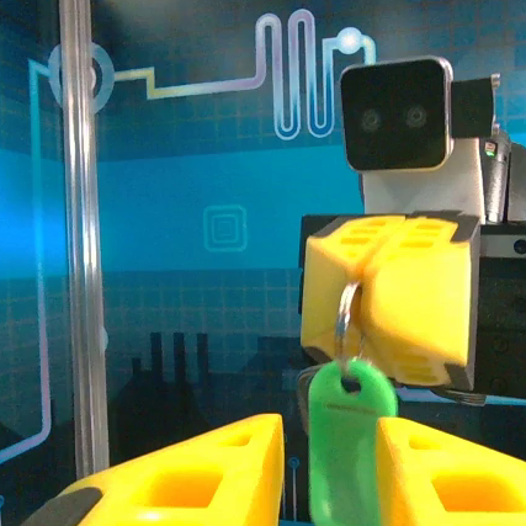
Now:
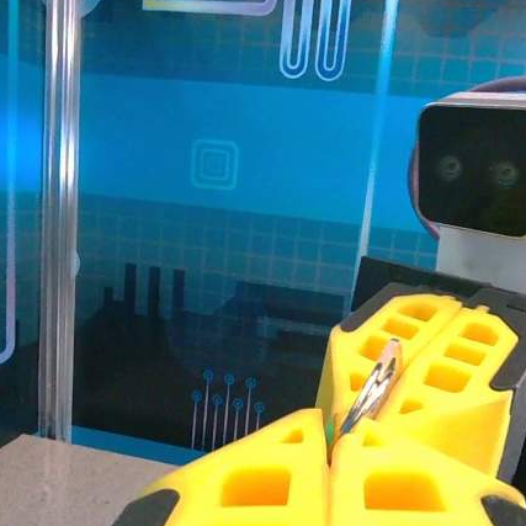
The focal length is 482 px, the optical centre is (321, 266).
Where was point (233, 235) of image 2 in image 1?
[249, 293]
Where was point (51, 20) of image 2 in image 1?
[67, 120]
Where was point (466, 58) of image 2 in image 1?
hidden
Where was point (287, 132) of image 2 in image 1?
[289, 189]
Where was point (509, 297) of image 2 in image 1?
moved
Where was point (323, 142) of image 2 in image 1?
[324, 193]
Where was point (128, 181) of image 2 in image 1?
[147, 255]
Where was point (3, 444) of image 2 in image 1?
out of view
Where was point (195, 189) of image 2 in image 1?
[209, 253]
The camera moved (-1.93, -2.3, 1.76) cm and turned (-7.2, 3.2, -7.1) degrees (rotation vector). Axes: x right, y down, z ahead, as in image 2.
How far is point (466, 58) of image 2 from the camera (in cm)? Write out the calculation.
In image 1: hidden, so can't triangulate
Estimated depth ≈ 65.8 cm
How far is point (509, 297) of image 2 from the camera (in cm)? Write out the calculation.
In image 1: it moved, so can't triangulate
Estimated depth ≈ 15.1 cm
